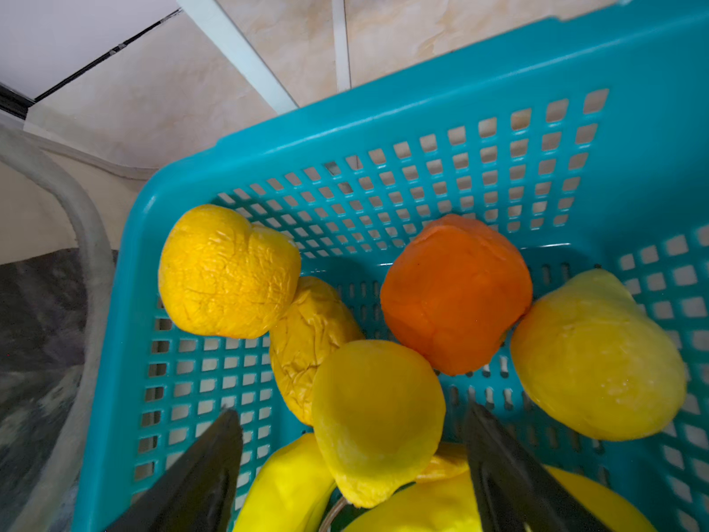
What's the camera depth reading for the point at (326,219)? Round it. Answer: 0.17 metres.
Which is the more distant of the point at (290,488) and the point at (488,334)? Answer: The point at (290,488).
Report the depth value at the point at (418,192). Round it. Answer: 0.14 metres.
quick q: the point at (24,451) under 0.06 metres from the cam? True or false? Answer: False.
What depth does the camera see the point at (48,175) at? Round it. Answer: 0.16 metres.
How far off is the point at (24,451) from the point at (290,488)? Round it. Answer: 0.13 metres.
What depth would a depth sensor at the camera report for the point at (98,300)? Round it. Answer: 0.18 metres.
